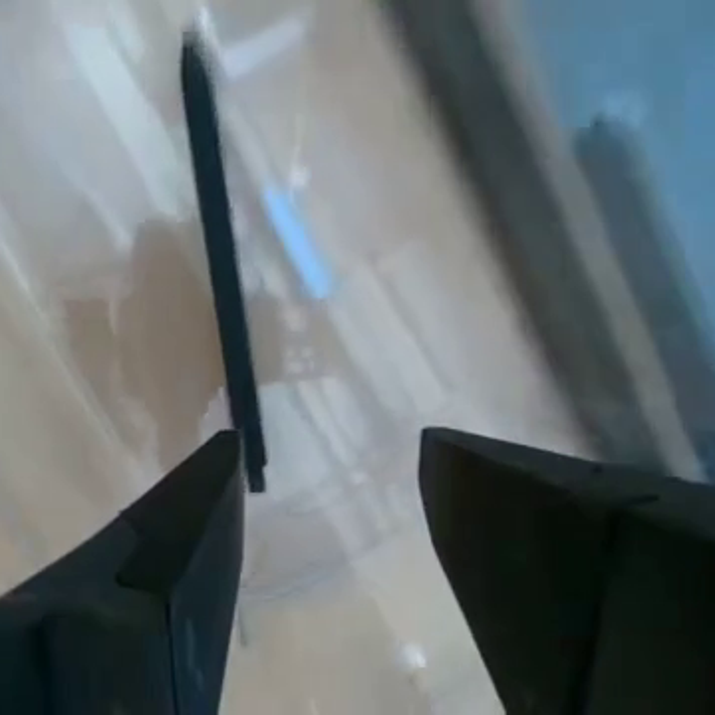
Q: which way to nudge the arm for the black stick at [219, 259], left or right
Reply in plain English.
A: Aligning the TCP with the black stick at [219, 259] requires a shift to the left.
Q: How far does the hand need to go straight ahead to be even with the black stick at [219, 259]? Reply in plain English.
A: The black stick at [219, 259] lies ahead of the gripper tips, along the gripper axis, by 12.2cm.
